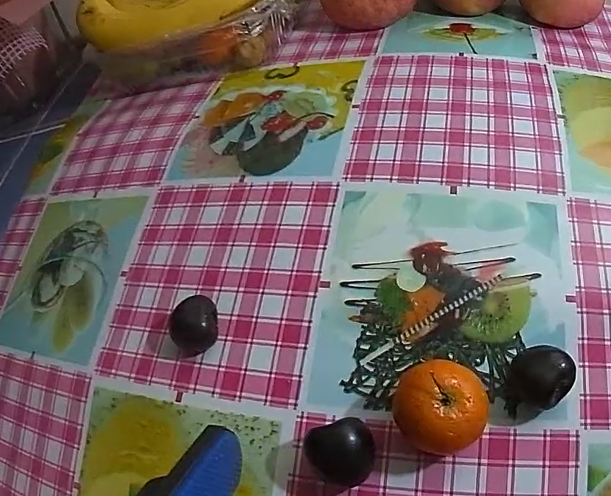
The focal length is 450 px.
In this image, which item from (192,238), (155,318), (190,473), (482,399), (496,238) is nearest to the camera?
(190,473)

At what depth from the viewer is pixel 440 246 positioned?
21.6 centimetres

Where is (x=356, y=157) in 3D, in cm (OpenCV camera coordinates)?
(2.8, -5.3, 25.8)

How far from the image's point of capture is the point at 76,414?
0.222 metres

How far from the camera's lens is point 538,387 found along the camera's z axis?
0.152m

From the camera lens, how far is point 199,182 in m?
0.281

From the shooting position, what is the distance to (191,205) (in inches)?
10.76

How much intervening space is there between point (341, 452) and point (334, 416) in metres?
0.029

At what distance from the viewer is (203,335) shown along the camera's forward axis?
211 millimetres

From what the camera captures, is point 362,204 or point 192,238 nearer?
point 362,204

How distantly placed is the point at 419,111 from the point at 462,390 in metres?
0.180

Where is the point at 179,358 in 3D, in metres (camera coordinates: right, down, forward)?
(-0.067, 0.054, 0.222)

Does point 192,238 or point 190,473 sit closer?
point 190,473

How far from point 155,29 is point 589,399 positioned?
374mm

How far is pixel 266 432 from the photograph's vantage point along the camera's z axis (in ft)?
0.625

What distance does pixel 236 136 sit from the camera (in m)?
0.293

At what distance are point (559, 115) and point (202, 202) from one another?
0.740 ft

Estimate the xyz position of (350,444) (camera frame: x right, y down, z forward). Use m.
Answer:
(0.015, 0.073, 0.159)

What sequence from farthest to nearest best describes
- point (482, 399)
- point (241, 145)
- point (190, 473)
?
1. point (241, 145)
2. point (482, 399)
3. point (190, 473)

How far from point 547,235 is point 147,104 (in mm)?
319

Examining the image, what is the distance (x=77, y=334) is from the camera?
0.819ft

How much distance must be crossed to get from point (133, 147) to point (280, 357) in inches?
8.22

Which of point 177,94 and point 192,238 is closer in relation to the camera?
point 192,238
